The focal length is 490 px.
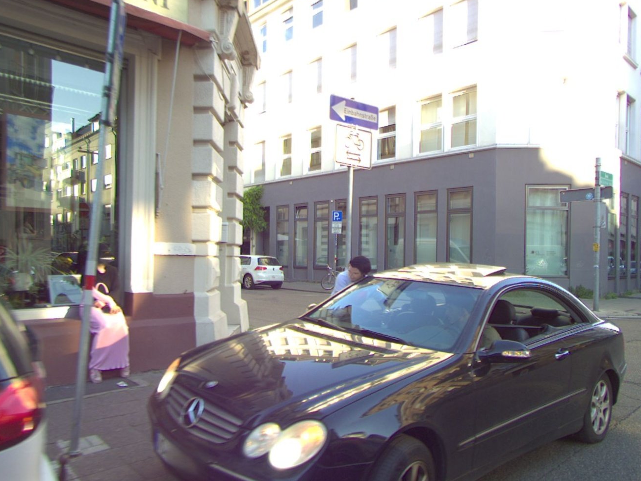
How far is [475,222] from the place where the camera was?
719 inches

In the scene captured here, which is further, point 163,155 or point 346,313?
point 163,155

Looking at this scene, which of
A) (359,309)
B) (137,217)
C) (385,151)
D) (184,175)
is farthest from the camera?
(385,151)

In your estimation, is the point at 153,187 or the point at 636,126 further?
the point at 636,126

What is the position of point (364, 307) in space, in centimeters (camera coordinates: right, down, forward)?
(39, 59, 445)

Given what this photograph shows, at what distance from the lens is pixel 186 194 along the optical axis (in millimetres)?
6046

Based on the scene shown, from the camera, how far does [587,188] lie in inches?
586

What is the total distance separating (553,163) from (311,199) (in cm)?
1075

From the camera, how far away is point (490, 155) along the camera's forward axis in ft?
59.0

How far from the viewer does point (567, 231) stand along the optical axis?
1809cm

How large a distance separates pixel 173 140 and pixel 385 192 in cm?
1591

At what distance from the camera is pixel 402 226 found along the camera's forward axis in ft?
69.5

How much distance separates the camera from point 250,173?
91.3ft

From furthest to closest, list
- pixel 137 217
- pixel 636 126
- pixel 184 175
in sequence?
1. pixel 636 126
2. pixel 184 175
3. pixel 137 217

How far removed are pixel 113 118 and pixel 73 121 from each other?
8.38 feet

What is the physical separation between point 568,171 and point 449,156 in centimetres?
400

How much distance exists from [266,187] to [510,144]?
13.3 meters

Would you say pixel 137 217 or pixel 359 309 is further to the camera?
pixel 137 217

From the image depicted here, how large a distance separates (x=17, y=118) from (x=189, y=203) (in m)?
2.11

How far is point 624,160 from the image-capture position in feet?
63.3

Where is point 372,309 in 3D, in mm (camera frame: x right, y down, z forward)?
(466, 605, 4464)

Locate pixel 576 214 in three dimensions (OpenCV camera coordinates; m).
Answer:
(8.79, -0.86, 17.74)

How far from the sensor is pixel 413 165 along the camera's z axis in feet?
66.2
